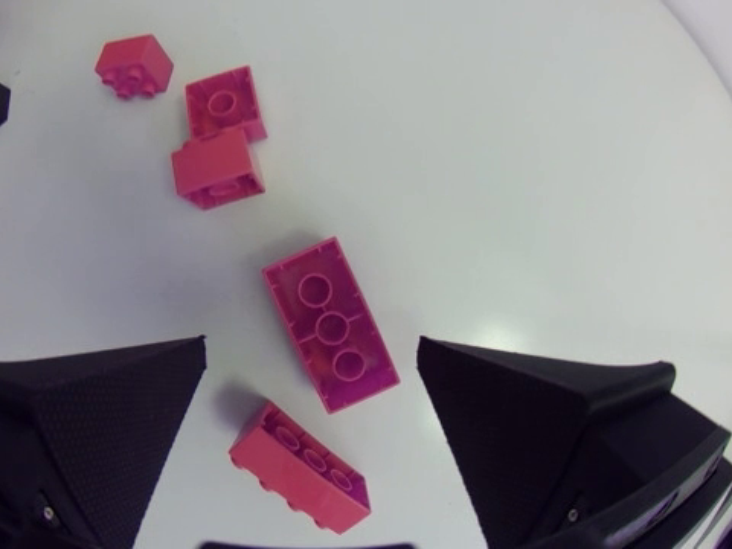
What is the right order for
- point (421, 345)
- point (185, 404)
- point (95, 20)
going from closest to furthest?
point (185, 404)
point (421, 345)
point (95, 20)

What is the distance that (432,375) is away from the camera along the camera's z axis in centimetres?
10.7

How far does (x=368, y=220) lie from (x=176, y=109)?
0.378ft

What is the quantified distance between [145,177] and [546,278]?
0.21 meters

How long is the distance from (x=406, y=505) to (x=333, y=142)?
0.618 feet

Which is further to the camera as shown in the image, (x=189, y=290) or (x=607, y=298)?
(x=607, y=298)

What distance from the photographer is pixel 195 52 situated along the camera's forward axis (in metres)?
0.15

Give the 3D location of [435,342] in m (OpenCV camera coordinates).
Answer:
(0.022, 0.021, 0.105)

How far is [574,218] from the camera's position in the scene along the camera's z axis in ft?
0.56

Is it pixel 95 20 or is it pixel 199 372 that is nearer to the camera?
pixel 199 372

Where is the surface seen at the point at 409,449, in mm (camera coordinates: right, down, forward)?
(24, 86, 155)

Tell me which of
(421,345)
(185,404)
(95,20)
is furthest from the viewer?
(95,20)

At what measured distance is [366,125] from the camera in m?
0.16

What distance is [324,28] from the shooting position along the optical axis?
0.508 feet

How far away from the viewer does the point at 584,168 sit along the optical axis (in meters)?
0.17

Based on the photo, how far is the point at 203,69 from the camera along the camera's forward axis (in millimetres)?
147

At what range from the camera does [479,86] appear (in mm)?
164

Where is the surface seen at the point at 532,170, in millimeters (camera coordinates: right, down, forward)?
(92, -54, 166)

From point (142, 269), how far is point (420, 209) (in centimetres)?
13.6

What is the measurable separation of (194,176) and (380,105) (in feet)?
0.31

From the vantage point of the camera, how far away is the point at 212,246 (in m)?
0.15

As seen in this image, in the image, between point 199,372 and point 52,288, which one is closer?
point 199,372

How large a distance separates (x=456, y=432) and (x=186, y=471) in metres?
0.14
